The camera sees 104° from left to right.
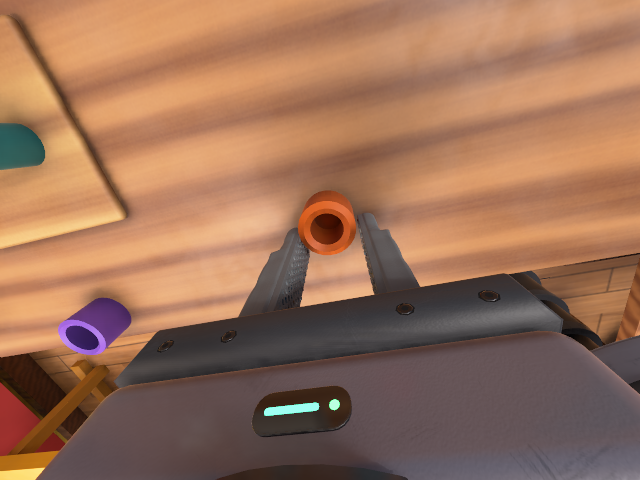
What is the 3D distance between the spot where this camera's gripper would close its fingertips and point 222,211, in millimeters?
87

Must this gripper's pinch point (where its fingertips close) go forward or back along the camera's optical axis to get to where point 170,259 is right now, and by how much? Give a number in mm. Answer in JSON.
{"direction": "forward", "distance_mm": 28}

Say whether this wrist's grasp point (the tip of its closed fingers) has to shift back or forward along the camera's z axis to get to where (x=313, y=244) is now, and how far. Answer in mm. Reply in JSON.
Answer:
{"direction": "back", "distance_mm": 20}

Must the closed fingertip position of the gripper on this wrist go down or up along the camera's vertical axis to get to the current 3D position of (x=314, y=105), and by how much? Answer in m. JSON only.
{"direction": "up", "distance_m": 0.083}

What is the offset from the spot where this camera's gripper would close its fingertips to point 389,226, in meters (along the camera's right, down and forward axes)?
(0.044, -0.007, 0.006)

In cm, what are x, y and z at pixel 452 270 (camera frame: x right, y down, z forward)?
(10.8, 2.5, 20.4)

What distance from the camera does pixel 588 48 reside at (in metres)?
0.142

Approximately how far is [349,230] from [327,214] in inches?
1.34

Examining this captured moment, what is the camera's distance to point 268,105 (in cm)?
16.2

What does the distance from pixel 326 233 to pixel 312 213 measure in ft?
0.107

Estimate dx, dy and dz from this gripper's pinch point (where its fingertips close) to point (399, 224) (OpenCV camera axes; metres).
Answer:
(0.051, -0.008, 0.005)

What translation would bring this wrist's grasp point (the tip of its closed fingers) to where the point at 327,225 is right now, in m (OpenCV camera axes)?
(-0.004, -0.008, 0.006)

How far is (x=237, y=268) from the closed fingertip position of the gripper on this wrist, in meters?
0.089

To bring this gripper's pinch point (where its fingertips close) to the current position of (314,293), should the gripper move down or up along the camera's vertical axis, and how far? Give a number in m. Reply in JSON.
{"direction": "down", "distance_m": 0.050}

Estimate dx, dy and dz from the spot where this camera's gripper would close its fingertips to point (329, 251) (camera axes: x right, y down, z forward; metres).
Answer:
(-0.003, 0.011, -0.019)

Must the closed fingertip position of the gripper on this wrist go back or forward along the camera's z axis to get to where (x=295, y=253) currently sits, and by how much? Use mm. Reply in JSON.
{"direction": "back", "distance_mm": 36}

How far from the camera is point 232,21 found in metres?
0.146

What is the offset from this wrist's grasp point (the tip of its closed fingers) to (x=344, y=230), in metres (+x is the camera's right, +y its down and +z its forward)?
(0.007, -0.003, -0.023)

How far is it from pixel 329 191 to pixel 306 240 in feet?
0.136

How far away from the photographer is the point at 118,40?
6.00 inches
